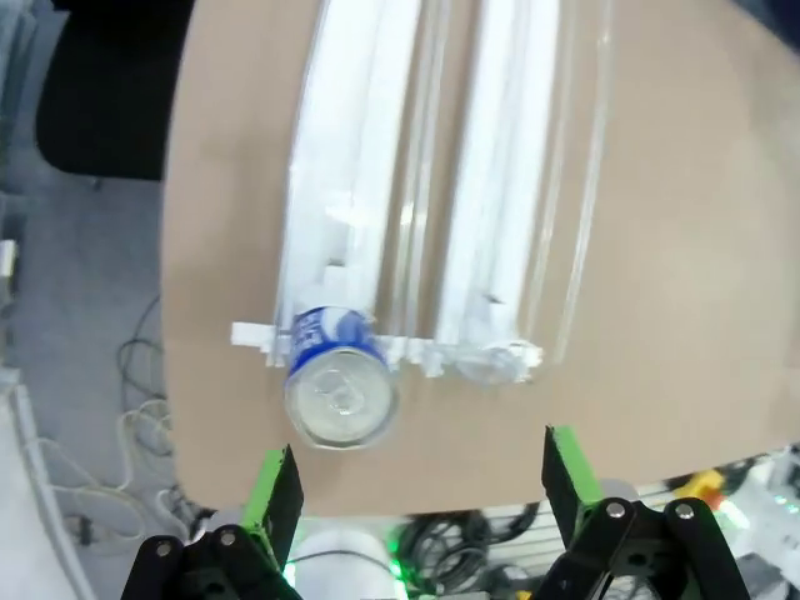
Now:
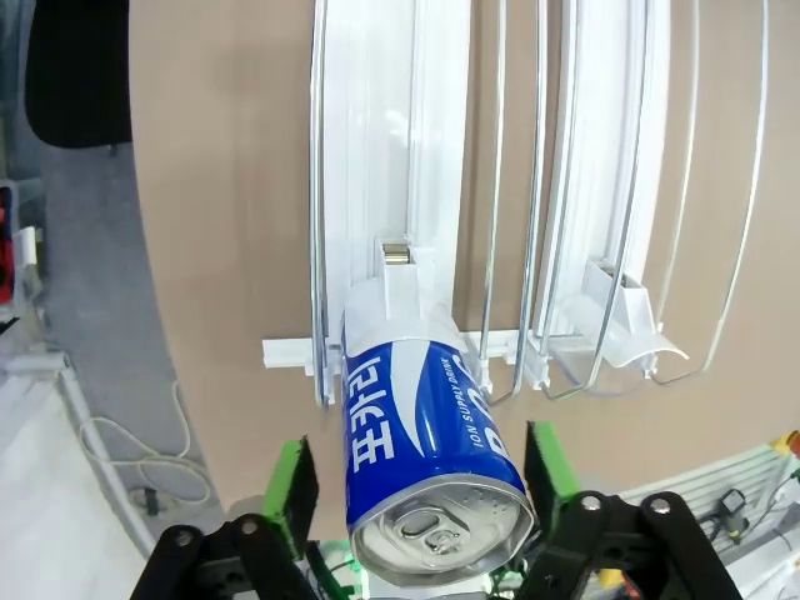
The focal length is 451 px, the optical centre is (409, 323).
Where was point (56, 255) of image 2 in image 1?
[28, 273]
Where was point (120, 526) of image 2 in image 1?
[52, 552]
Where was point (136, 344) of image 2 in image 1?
[90, 372]
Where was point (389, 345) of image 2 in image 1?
[323, 308]
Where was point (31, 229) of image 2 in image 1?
[11, 242]
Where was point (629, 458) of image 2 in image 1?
[519, 466]
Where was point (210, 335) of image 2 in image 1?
[195, 316]
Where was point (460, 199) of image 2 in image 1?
[383, 238]
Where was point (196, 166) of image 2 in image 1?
[208, 193]
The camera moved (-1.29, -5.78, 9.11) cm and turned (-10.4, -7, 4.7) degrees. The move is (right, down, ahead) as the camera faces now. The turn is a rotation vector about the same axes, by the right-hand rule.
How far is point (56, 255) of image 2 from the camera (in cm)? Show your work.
Same point in image 1: (28, 273)
Lens distortion: too large to triangulate
Depth ≈ 102.4 cm
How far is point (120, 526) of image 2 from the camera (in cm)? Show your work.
Same point in image 1: (52, 552)
Lens distortion: too large to triangulate
Depth ≈ 143.1 cm
